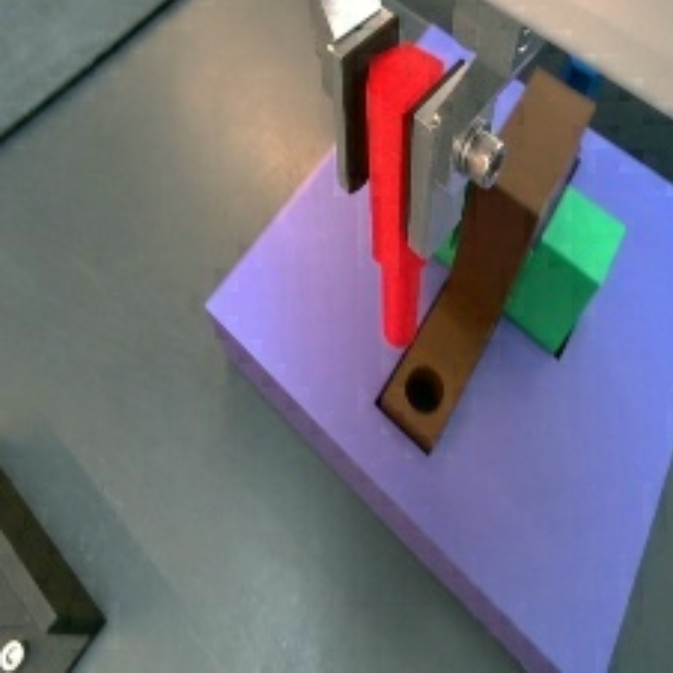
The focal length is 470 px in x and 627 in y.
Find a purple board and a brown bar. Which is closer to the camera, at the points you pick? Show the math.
Purple board: at (537, 504), depth: about 22.0 cm
Brown bar: at (501, 224), depth: about 20.0 cm
Comparison: 20.0 < 22.0
Closer: brown bar
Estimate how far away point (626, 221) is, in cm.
28.6
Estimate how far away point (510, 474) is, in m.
0.23
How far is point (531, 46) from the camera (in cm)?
9.8
